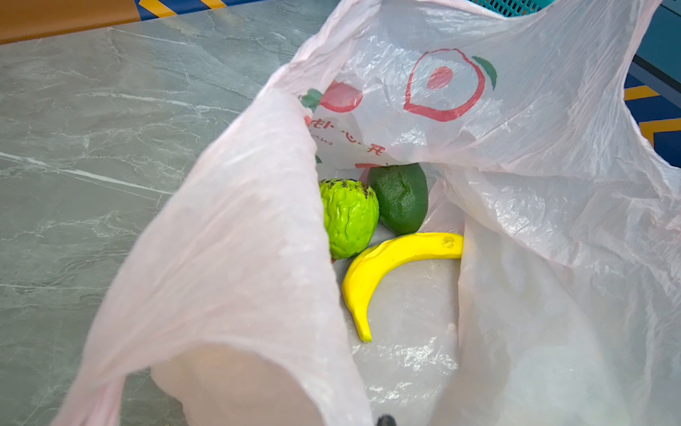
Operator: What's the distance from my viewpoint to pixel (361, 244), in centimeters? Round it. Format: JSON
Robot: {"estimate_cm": 32}
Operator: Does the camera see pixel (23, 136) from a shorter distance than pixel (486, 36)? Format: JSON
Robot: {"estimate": false}
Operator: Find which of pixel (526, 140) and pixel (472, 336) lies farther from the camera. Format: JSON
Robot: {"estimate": "pixel (472, 336)"}
